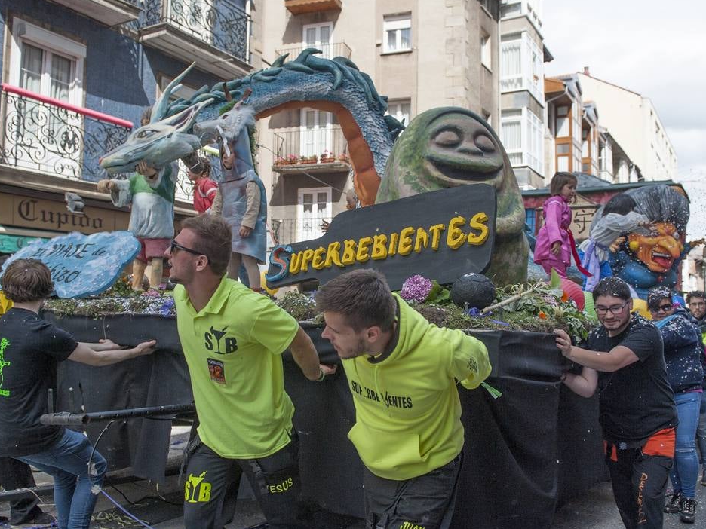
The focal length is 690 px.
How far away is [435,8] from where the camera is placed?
24.2 meters

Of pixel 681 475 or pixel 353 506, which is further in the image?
pixel 681 475

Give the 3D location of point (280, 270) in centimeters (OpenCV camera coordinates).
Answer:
(-63, 5, 611)

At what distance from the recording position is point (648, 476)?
3.74 meters

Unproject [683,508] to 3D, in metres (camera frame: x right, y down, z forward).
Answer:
(2.60, 1.92, 5.41)

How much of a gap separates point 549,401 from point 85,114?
13.0m

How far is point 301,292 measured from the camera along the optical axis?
5948 millimetres

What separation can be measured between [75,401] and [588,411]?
382cm

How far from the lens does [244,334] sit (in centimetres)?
312

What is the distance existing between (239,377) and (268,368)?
0.49ft

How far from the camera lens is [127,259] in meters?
6.21

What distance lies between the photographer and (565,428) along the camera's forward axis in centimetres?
430

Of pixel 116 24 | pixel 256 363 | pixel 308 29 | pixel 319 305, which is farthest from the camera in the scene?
pixel 308 29

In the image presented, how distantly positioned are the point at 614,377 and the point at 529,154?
24838 mm

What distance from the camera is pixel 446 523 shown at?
9.51ft

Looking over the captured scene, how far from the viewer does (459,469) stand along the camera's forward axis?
3028 millimetres

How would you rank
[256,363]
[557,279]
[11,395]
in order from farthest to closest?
1. [557,279]
2. [11,395]
3. [256,363]

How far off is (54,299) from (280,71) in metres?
3.19

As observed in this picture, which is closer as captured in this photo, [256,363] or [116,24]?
[256,363]

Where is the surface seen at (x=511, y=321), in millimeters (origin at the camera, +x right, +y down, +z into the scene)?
(897, 324, 3929)

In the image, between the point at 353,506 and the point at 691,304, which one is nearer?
the point at 353,506

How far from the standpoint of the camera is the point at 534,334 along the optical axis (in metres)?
3.68

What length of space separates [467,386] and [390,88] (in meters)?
22.7
